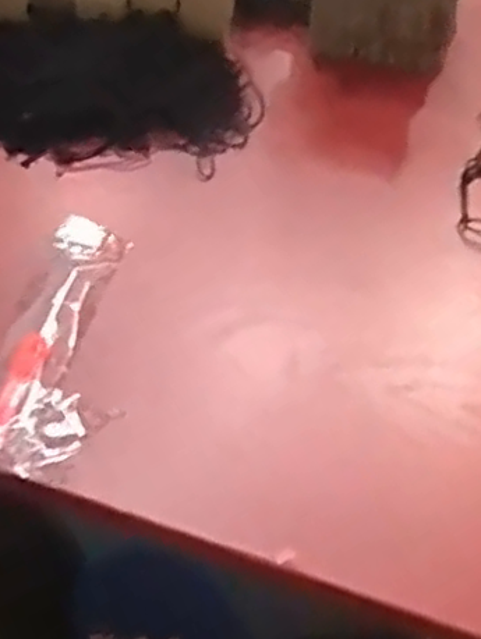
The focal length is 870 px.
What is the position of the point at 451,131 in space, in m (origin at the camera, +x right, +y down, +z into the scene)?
(0.135, -0.121, 0.556)

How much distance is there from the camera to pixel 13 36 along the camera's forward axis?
551 mm

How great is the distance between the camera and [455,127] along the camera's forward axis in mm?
556

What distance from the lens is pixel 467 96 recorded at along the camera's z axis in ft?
1.82

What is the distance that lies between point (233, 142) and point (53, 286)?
0.494 ft

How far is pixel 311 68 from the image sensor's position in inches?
22.26

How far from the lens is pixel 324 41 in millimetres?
551

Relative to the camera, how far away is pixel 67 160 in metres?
0.51

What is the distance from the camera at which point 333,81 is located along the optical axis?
561mm

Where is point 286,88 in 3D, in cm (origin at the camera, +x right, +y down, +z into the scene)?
(3.1, -15.4, 56.8)

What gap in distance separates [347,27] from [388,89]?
5.1 cm

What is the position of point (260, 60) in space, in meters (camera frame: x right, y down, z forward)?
(0.014, -0.176, 0.576)

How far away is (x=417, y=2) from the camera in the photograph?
513 millimetres

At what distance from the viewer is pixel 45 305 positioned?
45.8 centimetres
